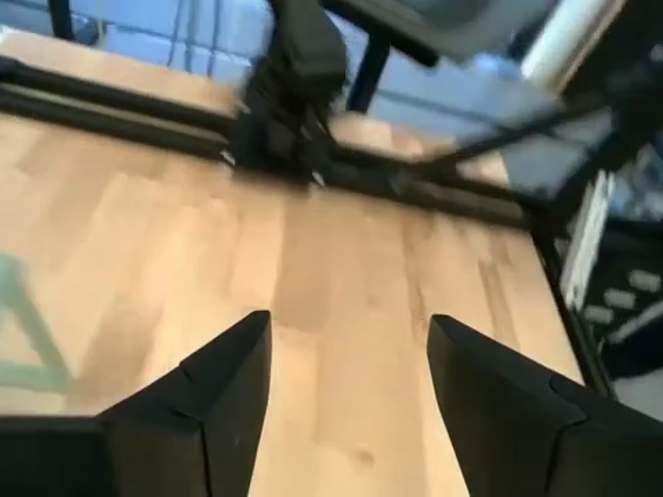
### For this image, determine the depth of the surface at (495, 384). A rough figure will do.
Roughly 76 millimetres.

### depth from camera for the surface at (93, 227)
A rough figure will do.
Roughly 413 millimetres.

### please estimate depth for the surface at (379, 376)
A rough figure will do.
Roughly 398 millimetres.

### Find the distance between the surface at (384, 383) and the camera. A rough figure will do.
Roughly 394 millimetres.

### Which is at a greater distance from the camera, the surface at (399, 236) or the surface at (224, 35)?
The surface at (224, 35).

